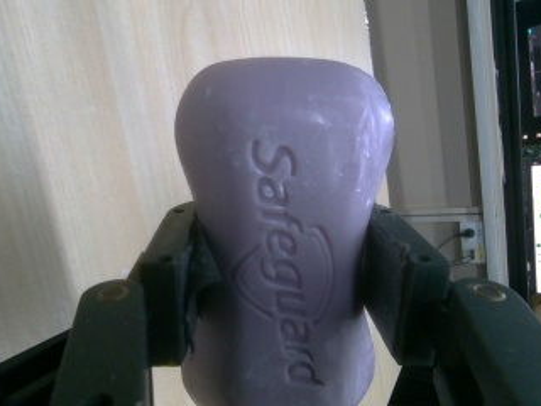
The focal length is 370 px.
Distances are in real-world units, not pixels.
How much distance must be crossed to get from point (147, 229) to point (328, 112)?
0.129 meters

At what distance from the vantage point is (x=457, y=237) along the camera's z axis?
131.9 centimetres

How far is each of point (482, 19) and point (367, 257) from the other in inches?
54.11

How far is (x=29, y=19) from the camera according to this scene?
12.9 centimetres

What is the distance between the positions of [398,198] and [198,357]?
5.073 ft

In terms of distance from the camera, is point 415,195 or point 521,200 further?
point 415,195

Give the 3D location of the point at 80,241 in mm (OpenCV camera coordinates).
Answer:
(-78, 16, 145)

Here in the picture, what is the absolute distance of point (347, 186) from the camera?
7.3 centimetres

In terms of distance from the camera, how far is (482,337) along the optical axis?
5.7 cm

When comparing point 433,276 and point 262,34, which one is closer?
point 433,276

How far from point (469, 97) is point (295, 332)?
146.2 cm

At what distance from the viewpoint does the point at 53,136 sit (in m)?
0.136

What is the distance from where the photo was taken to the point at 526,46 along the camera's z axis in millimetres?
1199

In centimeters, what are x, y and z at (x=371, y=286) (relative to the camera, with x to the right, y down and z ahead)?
(2.2, 1.9, 8.3)

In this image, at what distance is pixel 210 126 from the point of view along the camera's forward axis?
0.069 meters

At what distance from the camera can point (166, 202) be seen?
7.29 inches

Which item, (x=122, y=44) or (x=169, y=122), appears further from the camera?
(x=169, y=122)

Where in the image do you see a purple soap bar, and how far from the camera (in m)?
(284, 246), 0.074 m
